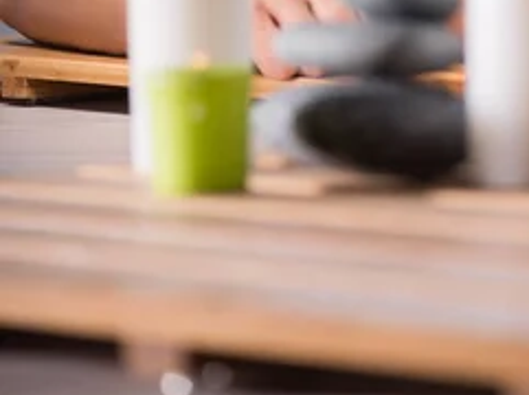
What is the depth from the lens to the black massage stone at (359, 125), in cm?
171.7
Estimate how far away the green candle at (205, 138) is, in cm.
173.0
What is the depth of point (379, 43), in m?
1.811
